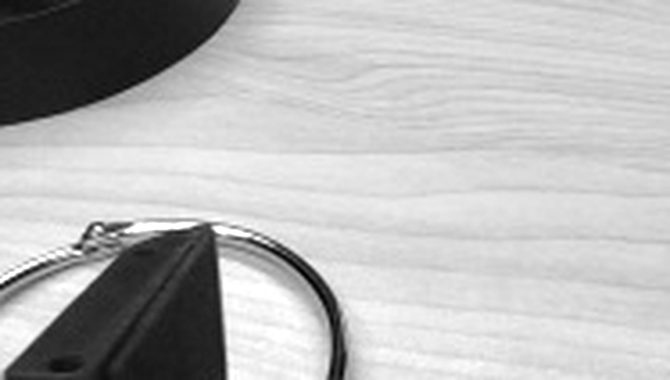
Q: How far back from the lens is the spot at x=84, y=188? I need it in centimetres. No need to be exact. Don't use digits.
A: twenty centimetres
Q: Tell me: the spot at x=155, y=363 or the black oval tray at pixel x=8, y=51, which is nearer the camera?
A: the spot at x=155, y=363
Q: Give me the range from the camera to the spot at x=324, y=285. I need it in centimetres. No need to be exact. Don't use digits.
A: seventeen centimetres
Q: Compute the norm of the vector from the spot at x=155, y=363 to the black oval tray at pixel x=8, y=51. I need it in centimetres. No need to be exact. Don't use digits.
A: fifteen centimetres
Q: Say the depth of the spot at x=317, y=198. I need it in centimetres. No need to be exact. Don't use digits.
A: nineteen centimetres
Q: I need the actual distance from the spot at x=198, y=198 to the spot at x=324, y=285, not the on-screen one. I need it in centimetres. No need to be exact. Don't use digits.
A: five centimetres
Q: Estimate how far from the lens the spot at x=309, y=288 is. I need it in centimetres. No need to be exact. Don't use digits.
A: seventeen centimetres
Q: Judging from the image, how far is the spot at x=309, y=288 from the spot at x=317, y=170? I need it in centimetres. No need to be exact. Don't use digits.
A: four centimetres
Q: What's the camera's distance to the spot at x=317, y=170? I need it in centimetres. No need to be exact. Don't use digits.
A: twenty centimetres
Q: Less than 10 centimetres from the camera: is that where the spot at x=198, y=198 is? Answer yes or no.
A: no
